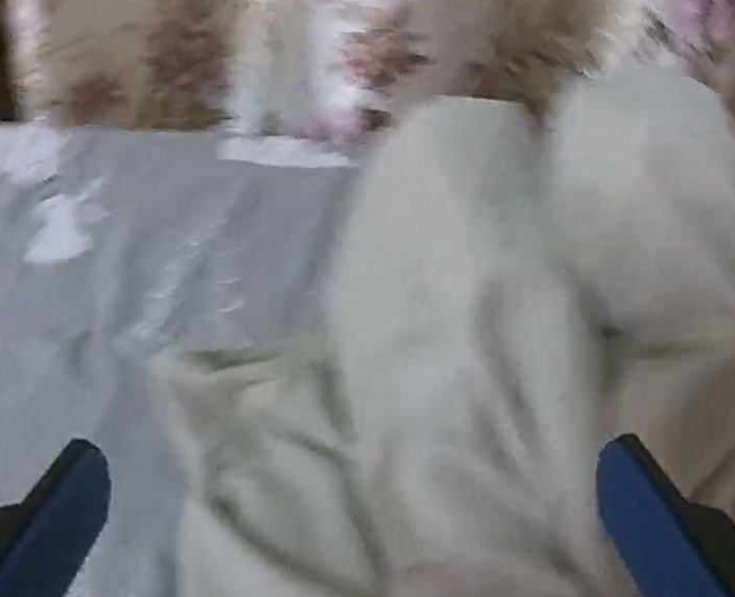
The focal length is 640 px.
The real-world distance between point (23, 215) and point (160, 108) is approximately 18.0 centimeters.
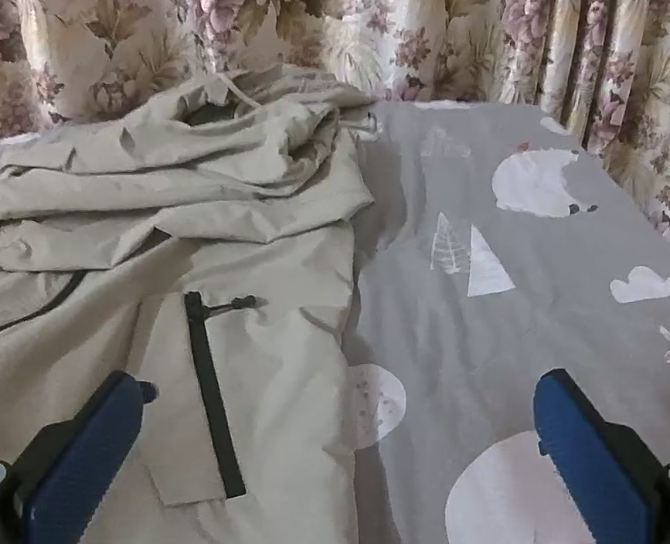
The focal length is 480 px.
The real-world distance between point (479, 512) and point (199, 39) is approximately 64.8 centimeters.
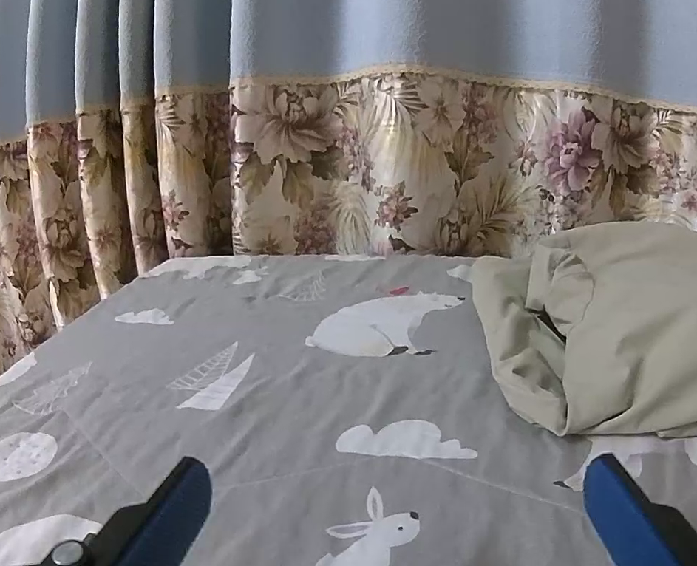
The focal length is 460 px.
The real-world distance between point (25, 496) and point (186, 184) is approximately 52.4 centimeters.
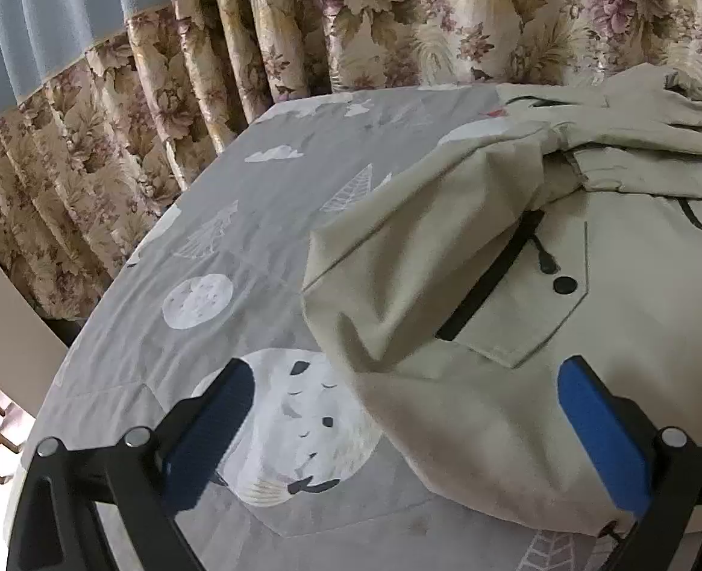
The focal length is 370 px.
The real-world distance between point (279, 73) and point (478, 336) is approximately 57.9 centimeters.
